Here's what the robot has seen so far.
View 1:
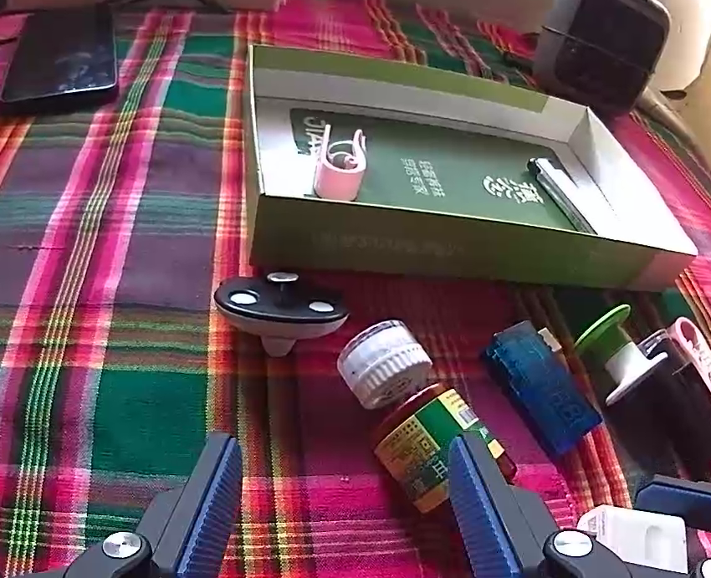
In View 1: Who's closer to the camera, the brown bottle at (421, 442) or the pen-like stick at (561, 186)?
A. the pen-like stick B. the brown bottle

B. the brown bottle

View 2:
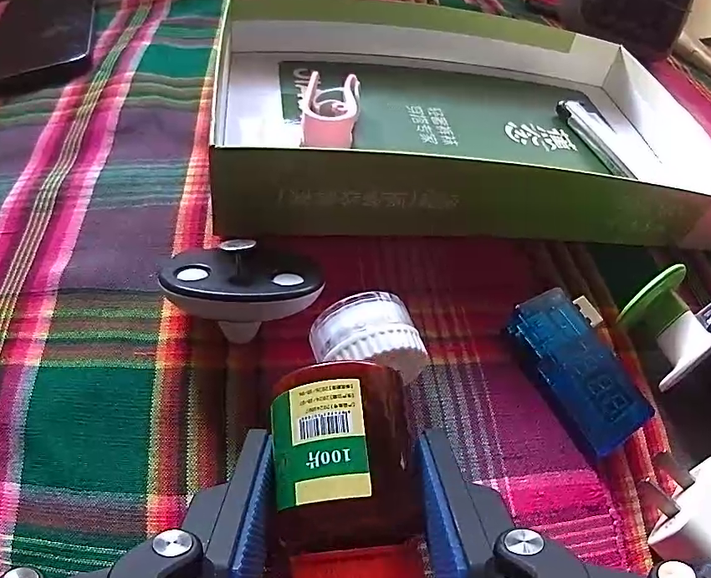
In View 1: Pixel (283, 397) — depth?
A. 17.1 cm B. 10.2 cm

A. 17.1 cm

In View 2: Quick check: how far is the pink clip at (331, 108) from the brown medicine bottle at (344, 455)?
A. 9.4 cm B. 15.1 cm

B. 15.1 cm

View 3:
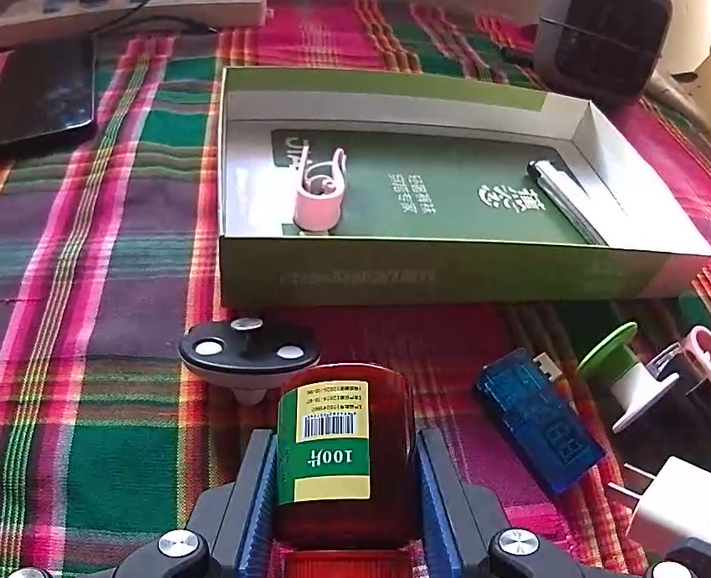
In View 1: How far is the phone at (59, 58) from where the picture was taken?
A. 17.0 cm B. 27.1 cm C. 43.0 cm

B. 27.1 cm

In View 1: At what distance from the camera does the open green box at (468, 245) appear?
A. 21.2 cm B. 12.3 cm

A. 21.2 cm

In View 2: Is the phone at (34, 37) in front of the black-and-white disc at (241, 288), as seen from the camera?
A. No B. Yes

A. No

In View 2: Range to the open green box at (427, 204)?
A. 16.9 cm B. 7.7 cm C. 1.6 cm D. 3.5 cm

A. 16.9 cm

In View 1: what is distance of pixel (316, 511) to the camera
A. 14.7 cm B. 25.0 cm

A. 14.7 cm

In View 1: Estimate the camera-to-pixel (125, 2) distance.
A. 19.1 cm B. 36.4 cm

B. 36.4 cm

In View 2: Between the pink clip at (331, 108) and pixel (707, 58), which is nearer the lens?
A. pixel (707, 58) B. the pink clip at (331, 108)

B. the pink clip at (331, 108)

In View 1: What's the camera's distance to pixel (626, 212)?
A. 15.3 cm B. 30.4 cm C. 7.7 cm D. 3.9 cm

B. 30.4 cm

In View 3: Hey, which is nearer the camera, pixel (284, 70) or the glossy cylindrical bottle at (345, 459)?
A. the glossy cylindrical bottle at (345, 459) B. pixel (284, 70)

A. the glossy cylindrical bottle at (345, 459)

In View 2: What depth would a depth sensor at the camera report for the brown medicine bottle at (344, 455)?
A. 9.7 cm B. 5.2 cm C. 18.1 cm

A. 9.7 cm

